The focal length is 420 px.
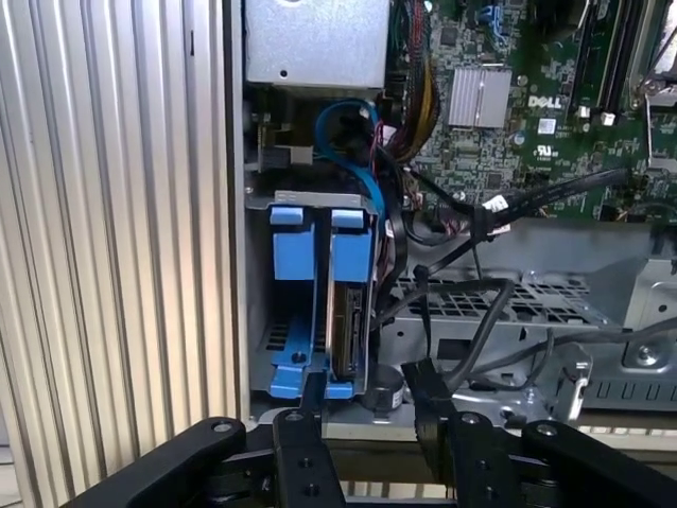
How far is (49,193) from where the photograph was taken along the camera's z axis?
0.370 metres

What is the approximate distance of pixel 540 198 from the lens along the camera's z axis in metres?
0.345

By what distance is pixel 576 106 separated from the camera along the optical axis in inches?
12.53

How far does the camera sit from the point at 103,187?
1.218 ft

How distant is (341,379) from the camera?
251 mm

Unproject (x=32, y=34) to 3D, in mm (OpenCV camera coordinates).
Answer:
(-244, -175, 334)

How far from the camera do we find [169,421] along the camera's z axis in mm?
444

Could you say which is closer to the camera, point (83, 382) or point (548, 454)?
point (548, 454)

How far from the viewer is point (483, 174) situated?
0.344 meters

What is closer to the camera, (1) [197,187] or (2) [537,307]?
(2) [537,307]

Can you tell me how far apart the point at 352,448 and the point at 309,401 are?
0.131m

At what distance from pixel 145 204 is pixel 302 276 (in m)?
0.221

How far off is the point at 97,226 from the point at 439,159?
30.9 cm

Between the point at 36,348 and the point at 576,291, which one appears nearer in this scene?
the point at 576,291

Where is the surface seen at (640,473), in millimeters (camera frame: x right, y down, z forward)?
(63, 46, 87)

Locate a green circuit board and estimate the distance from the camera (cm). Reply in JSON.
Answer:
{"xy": [561, 159], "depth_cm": 34.0}

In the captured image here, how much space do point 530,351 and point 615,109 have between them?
0.643 ft

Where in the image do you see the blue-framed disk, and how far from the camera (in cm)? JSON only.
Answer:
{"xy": [347, 319], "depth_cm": 24.1}

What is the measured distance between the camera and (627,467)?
89 mm
